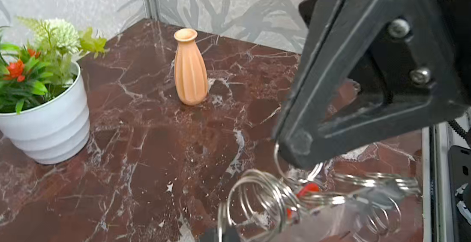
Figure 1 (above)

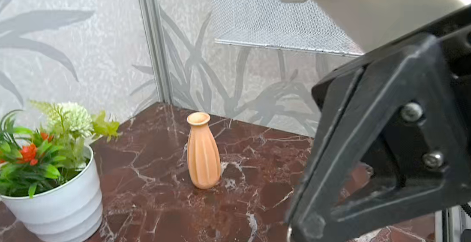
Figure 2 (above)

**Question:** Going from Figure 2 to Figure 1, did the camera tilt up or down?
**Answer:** down

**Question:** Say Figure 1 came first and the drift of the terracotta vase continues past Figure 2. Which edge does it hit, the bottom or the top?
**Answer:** the bottom

